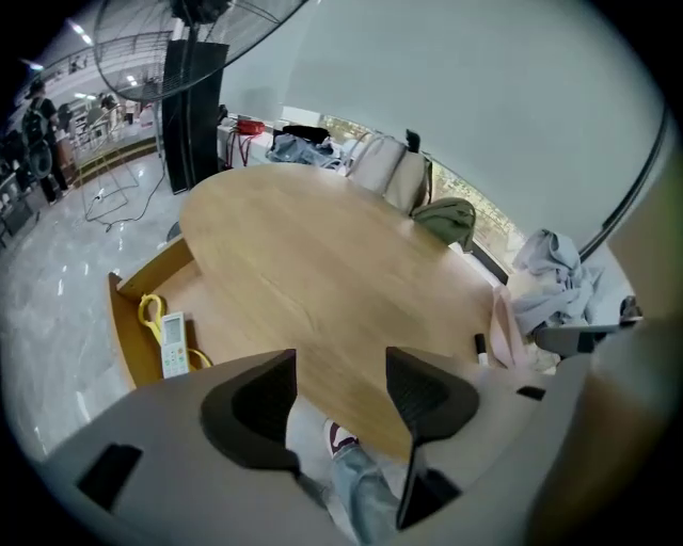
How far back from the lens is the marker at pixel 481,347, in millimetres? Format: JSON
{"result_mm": 212}
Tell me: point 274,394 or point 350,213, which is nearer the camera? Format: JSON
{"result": "point 274,394"}
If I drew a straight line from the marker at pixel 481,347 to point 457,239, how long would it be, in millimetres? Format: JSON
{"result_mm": 321}
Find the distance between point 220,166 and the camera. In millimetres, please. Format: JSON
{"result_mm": 1105}
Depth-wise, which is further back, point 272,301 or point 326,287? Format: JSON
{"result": "point 326,287"}
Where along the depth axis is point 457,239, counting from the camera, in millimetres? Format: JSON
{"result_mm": 414}
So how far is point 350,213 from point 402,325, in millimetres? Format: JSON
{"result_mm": 259}
